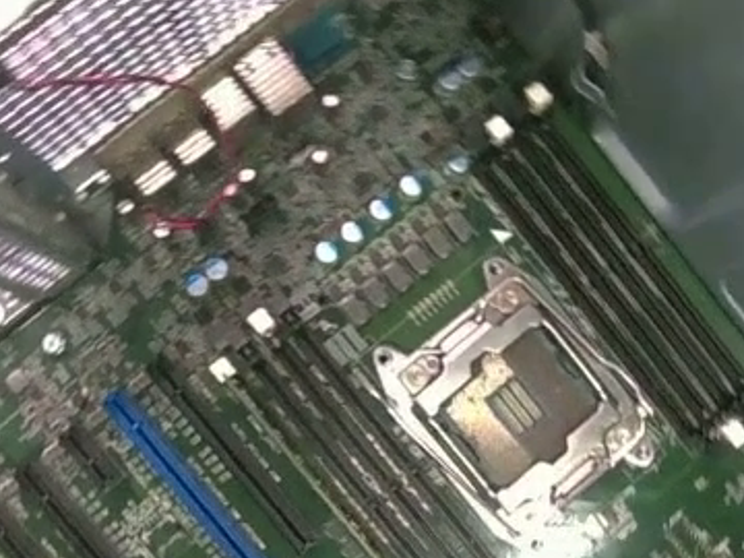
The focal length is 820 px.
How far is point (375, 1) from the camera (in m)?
0.295
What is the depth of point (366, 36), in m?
0.320
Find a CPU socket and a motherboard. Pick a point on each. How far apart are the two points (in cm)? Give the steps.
CPU socket: at (509, 395), depth: about 32.3 cm
Motherboard: at (420, 399), depth: about 31.5 cm
Offset in the image plane: about 3.5 cm
Depth offset = 32.3 - 31.5 = 0.8 cm
Total distance = sqrt(offset in the image plane^2 + depth offset^2) = sqrt(3.5^2 + 0.8^2) = 3.6 cm
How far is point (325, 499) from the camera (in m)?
0.316
